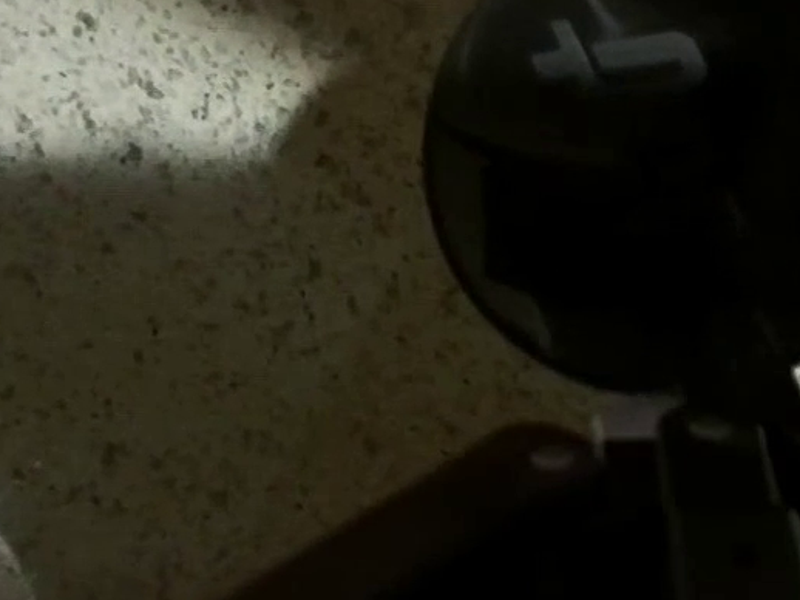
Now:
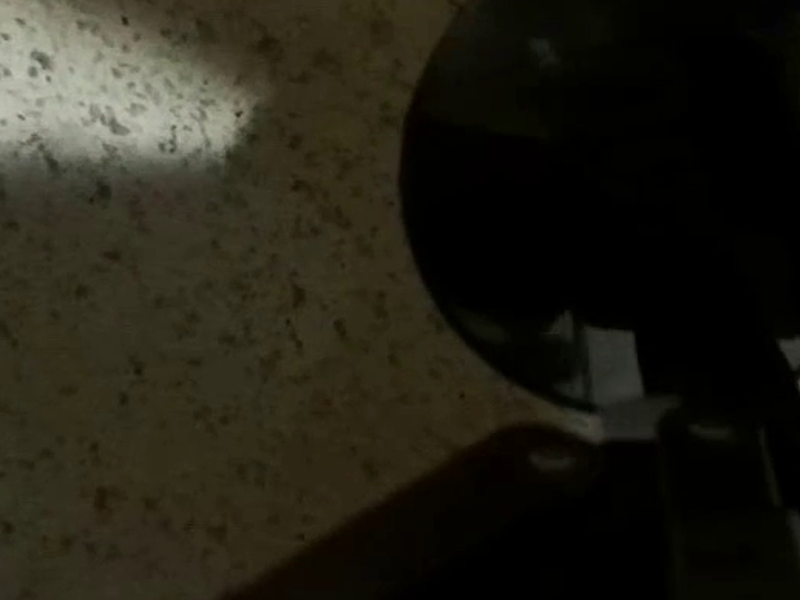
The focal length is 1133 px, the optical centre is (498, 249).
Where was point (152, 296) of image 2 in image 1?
[173, 257]
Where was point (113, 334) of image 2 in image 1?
[133, 292]
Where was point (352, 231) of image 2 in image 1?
[371, 209]
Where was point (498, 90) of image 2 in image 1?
moved
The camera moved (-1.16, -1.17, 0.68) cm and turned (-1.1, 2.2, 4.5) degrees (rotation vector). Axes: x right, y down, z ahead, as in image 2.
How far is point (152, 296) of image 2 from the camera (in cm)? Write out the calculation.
Match in image 1: (173, 257)
Lens distortion: small
Without the rotation = (173, 257) rotated by (1.1, -2.2, -4.5) degrees = (126, 263)
Shift in y = 263 - 296 = -33 px
Pixels from centre = 263 - 249 = 14 px
Depth = (focal length × move down - pixels from centre × move ahead) / shift = (1133 × (-1.17) - 14 × 0.68) / (-33) = (-1325.61 - 9.52) / (-33) = -1335.13 / (-33) = 40.5 cm
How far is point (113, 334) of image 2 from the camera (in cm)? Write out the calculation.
Match in image 1: (133, 292)
Lens distortion: small
Without the rotation = (133, 292) rotated by (1.1, -2.2, -4.5) degrees = (88, 301)
Shift in y = 301 - 334 = -33 px
Pixels from centre = 301 - 249 = 52 px
Depth = (focal length × move down - pixels from centre × move ahead) / shift = (1133 × (-1.17) - 52 × 0.68) / (-33) = (-1325.61 - 35.36) / (-33) = -1360.97 / (-33) = 41.2 cm
